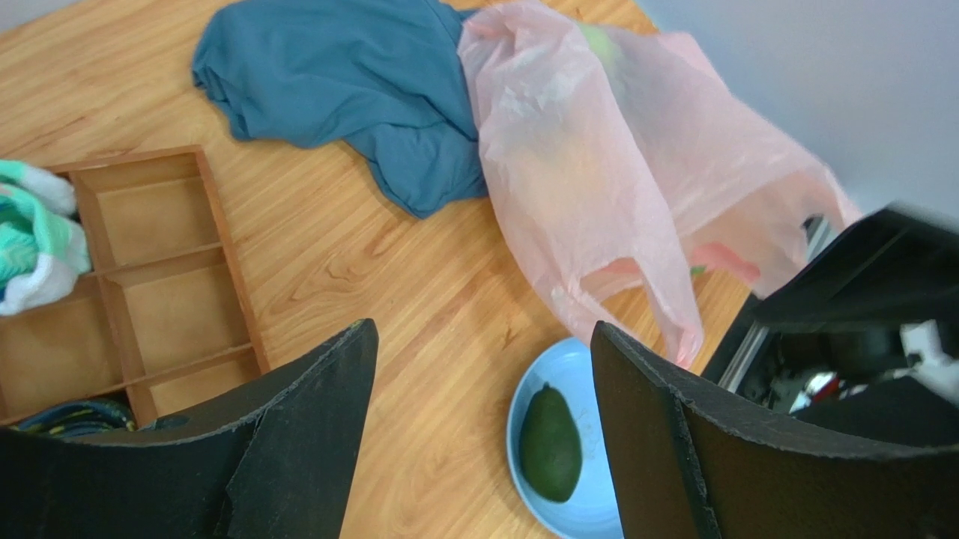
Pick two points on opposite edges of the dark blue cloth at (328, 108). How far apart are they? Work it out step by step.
Actual size ≈ 23.5 cm
Edge pixels: (220, 108), (470, 108)
Apparent size = 470 - 220 = 250 px
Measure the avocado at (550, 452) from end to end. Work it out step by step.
Actual size ≈ 9.9 cm
Edge pixels: (550, 386), (550, 500)
Apparent size = 500 - 386 = 114 px
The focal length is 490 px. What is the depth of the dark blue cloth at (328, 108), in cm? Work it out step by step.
Depth = focal length · actual size / apparent size = 490 · 23.5 / 250 = 46.1 cm
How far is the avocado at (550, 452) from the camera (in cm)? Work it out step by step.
Depth = focal length · actual size / apparent size = 490 · 9.9 / 114 = 42.6 cm
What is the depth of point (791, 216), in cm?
44.5
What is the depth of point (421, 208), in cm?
46.7
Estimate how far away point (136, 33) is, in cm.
44.7
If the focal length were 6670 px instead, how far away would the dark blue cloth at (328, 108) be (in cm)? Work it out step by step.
Depth = focal length · actual size / apparent size = 6670 · 23.5 / 250 = 627.0 cm
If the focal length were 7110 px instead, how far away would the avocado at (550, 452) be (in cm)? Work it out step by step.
Depth = focal length · actual size / apparent size = 7110 · 9.9 / 114 = 617.4 cm
